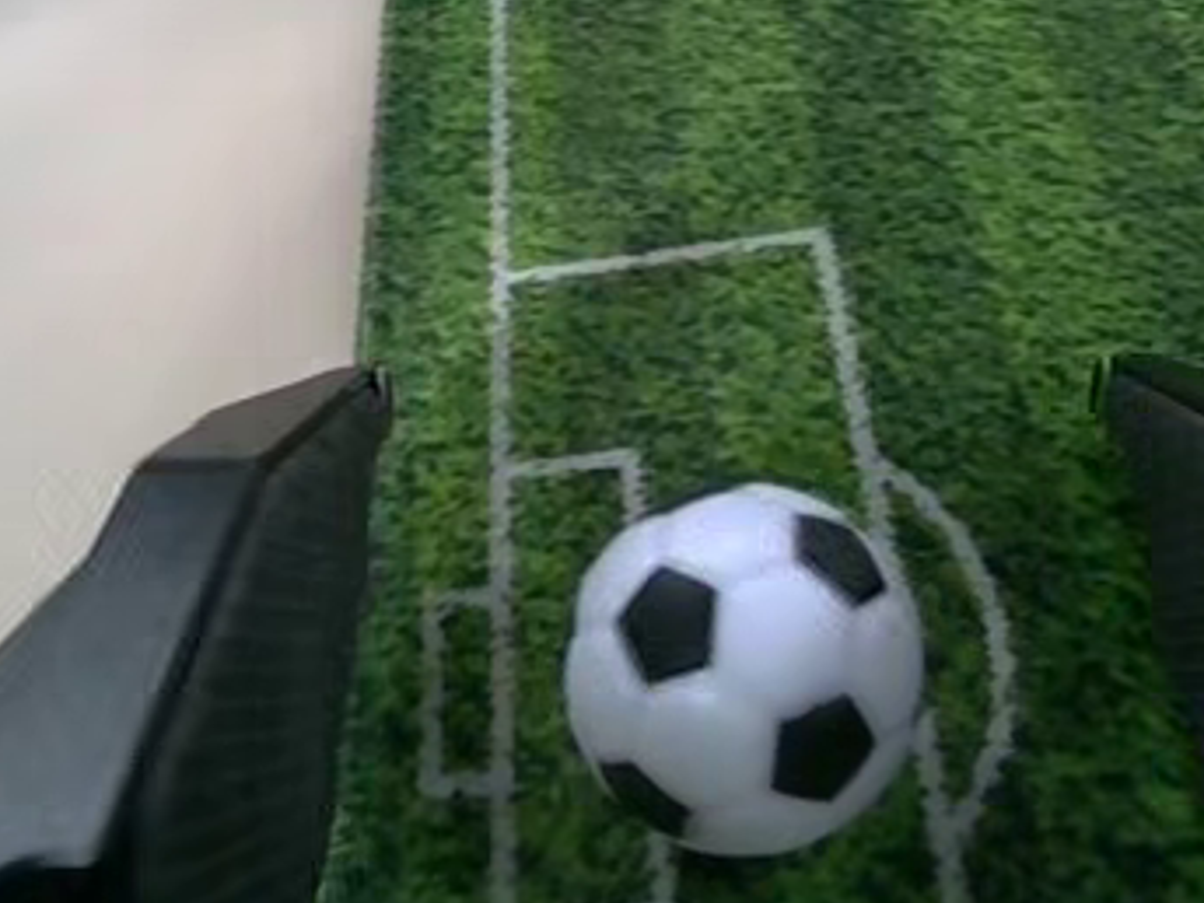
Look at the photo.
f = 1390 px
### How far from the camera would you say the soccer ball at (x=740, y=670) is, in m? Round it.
0.09

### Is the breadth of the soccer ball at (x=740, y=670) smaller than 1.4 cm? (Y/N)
N

